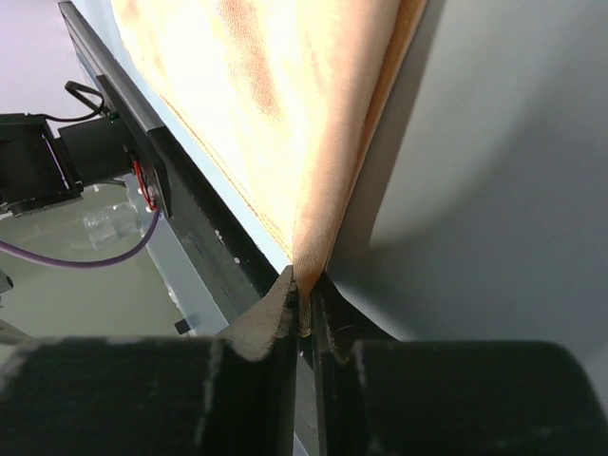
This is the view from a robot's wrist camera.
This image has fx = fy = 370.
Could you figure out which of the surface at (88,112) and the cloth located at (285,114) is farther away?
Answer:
the surface at (88,112)
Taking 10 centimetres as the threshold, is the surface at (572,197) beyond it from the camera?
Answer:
no
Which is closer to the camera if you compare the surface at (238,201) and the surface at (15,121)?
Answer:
the surface at (238,201)
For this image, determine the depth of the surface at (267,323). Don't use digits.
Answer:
nine centimetres
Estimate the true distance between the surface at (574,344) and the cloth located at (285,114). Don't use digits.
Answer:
ten centimetres
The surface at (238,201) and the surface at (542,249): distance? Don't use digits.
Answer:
sixteen centimetres
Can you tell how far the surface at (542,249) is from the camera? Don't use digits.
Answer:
seven centimetres
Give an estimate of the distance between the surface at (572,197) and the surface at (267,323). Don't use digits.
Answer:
seven centimetres
